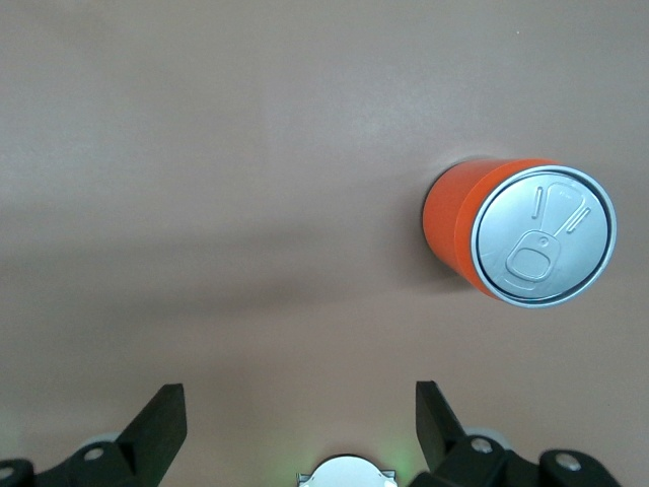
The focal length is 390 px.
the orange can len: 24.0 cm
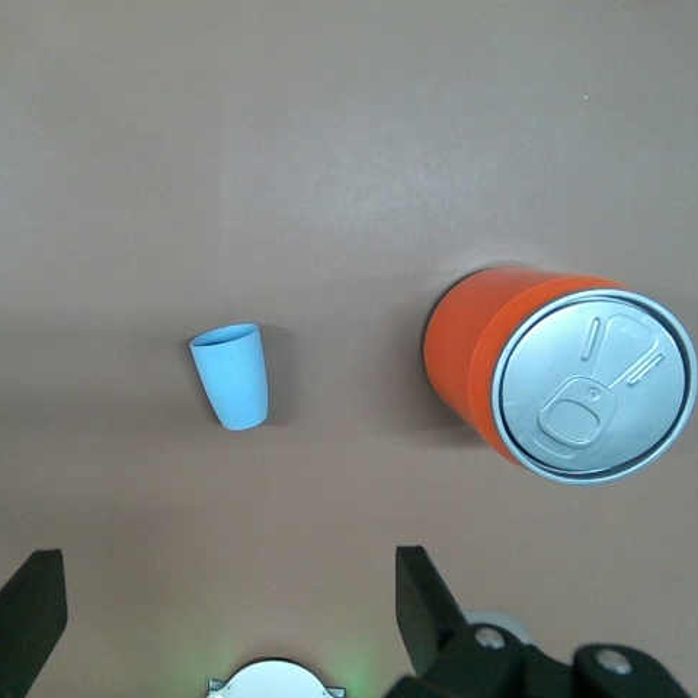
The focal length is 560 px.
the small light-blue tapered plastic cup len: 12.1 cm
